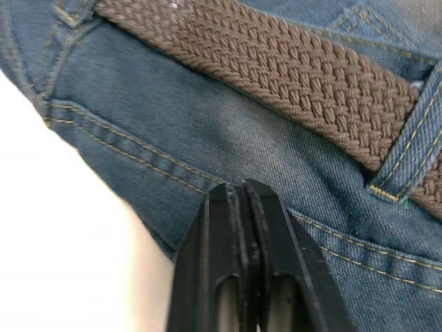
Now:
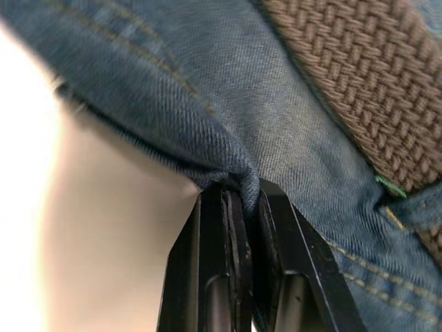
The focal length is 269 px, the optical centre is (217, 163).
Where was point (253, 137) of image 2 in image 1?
[351, 196]
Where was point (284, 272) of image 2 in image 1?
on the gripper
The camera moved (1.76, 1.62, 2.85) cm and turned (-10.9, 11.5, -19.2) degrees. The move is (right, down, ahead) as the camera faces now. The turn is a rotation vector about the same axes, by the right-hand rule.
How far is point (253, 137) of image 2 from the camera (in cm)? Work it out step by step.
In image 1: (351, 196)
Lens distortion: small
Corrected for the turn = (351, 196) rotated by (10.9, -11.5, 19.2) degrees = (280, 175)
Disparity in y = 175 − 137 = 38 px
Pixels from centre = 175 − 163 = 12 px
Depth = (focal length × move down − pixels from centre × move ahead) / disparity = (269 × 1.62 − 12 × 2.85) / 38 = (435.78 − 34.2) / 38 = 401.58 / 38 = 10.6 cm
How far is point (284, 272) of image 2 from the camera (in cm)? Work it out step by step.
In image 1: it moves with the camera, so can't triangulate
Estimated depth ≈ 5.7 cm
